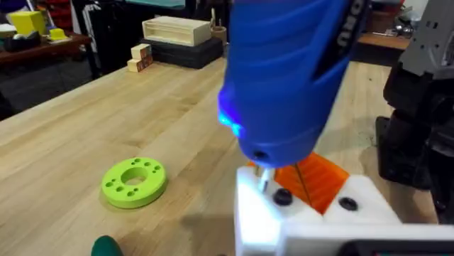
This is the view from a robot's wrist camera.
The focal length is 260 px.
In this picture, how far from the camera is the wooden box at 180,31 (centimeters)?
That's 77.0 cm.
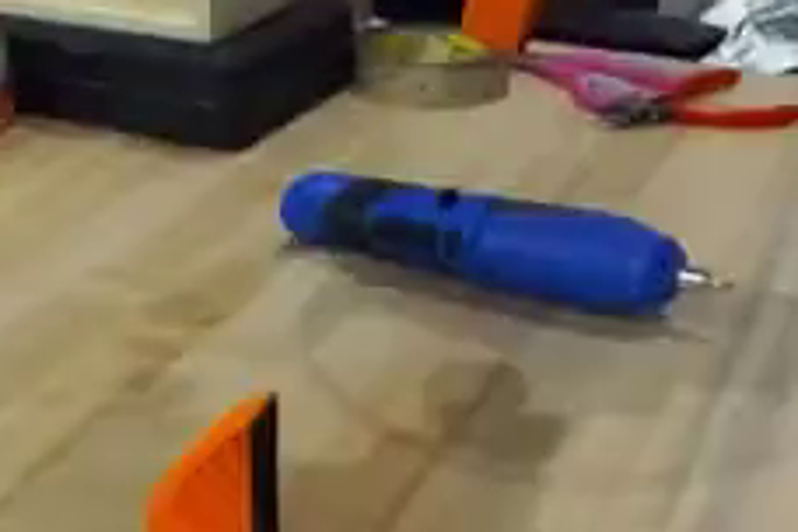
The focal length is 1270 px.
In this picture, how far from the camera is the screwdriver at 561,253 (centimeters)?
That's 58.9 cm.
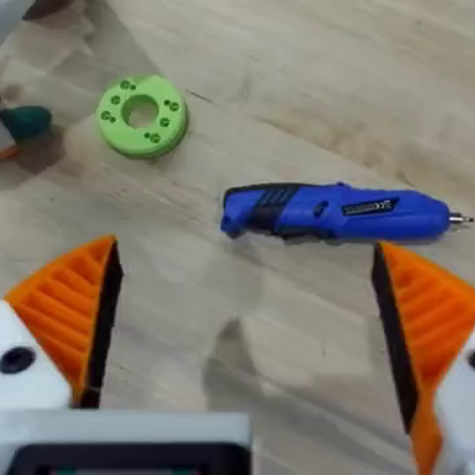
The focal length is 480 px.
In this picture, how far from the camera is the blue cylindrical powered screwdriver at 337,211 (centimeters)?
That's 42.2 cm.
